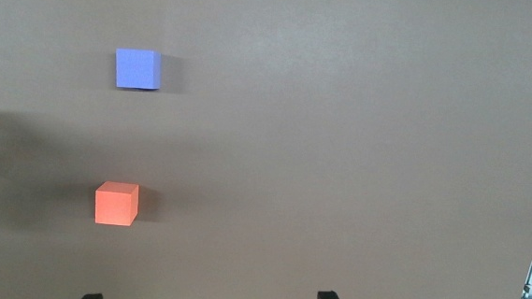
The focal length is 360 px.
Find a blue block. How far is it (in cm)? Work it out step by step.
Location: (137, 66)
Edge pixels: (138, 49), (138, 88)
Apparent size = 88 − 49 = 39 px
Physical size ≈ 5.9 cm
Depth = focal length × physical size / apparent size = 360 × 5.9 / 39 = 54.5 cm
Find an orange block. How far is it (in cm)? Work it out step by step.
Location: (117, 198)
Edge pixels: (115, 224), (117, 182)
Apparent size = √((117 − 115)² + (224 − 182)²) = 42 px
Physical size ≈ 7.8 cm
Depth = focal length × physical size / apparent size = 360 × 7.8 / 42 = 66.9 cm
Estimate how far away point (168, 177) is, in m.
0.678
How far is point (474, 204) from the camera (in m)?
0.693
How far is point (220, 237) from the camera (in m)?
0.707
